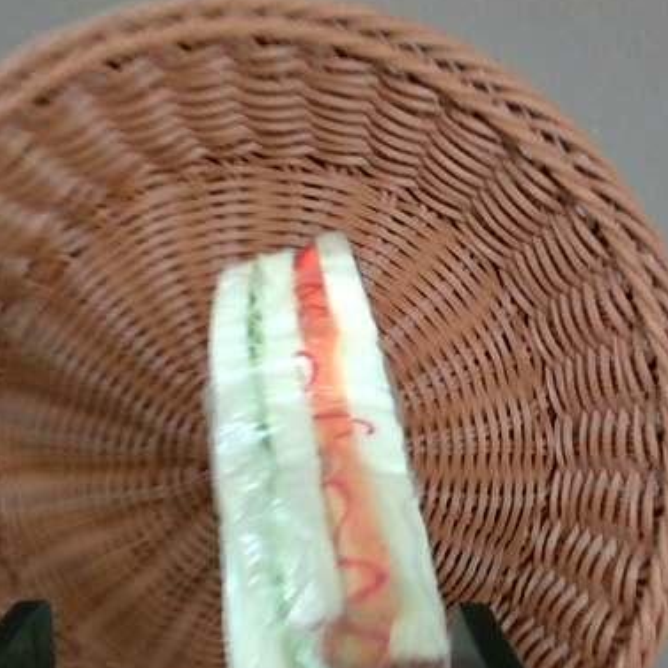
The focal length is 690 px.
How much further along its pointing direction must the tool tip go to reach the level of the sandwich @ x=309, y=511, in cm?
0.6 centimetres

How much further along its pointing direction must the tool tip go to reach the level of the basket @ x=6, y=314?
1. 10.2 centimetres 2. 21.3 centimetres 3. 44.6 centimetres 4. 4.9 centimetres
1

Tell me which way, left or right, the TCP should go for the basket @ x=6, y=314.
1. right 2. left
2

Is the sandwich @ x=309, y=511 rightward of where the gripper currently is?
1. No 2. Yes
2

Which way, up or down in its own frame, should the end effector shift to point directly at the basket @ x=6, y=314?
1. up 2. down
1

